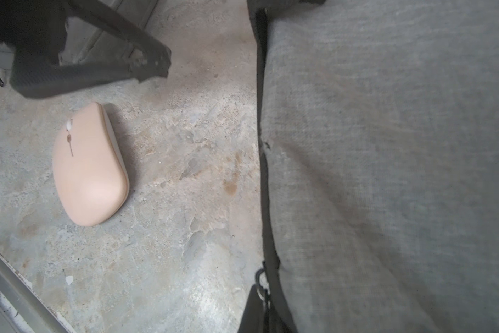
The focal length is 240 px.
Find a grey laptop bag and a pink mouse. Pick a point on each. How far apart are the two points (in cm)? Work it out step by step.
Grey laptop bag: pixel (453, 152), depth ≈ 11.0 cm
Pink mouse: pixel (88, 167), depth ≈ 18.7 cm
Gap across the image ≈ 22.8 cm
Depth gap = 18.7 - 11.0 = 7.7 cm
Distance = √(gap across the image² + depth gap²) = √(22.8² + 7.7²) = 24.1 cm
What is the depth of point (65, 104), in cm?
26.3
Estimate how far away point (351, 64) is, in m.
0.135
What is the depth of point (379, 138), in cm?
11.5
